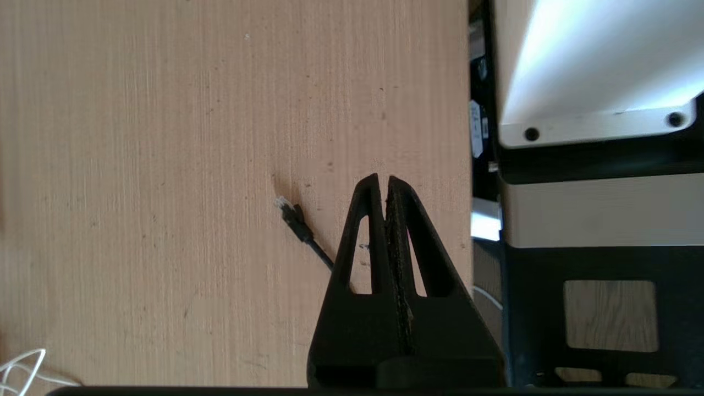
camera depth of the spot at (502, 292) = 10.8 in
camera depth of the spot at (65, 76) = 13.1 in
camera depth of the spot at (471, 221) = 10.1 in
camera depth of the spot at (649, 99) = 9.3 in
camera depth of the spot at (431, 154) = 10.3 in
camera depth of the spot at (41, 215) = 13.5 in
